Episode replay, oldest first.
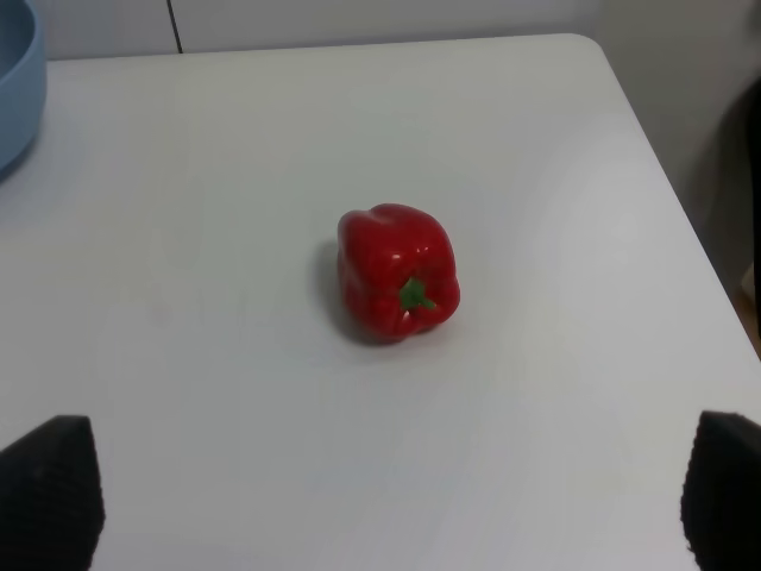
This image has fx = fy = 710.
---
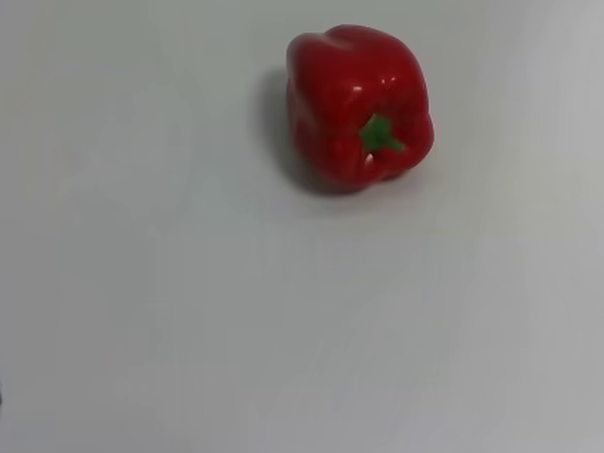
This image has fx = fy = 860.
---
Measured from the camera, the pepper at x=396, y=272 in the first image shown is 42.0 cm away.
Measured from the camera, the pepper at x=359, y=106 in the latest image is 42.0 cm away.
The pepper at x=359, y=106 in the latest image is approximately 7.3 cm in width.
